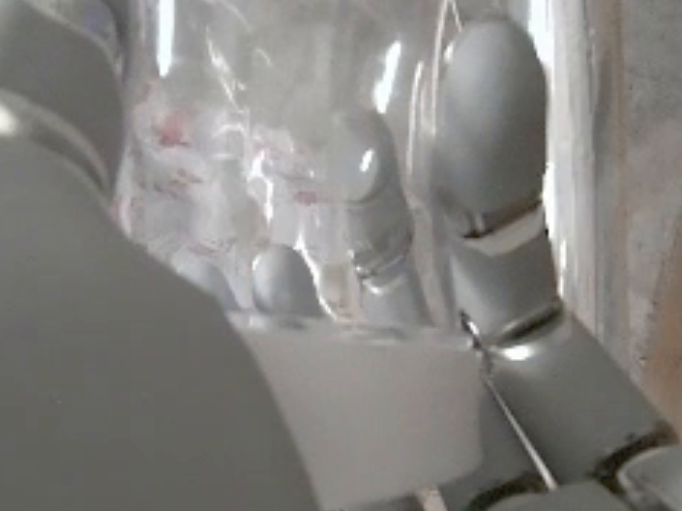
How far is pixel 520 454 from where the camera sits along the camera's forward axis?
11.2 cm

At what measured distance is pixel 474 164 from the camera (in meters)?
0.10

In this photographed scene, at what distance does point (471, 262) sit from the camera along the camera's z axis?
111 mm

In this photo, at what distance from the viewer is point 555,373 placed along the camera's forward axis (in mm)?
109

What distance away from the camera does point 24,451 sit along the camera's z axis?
0.04 metres

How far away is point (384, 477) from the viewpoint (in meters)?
0.09

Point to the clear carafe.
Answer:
(317, 10)

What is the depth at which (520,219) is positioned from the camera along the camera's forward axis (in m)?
0.11

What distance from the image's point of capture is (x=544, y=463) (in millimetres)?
108
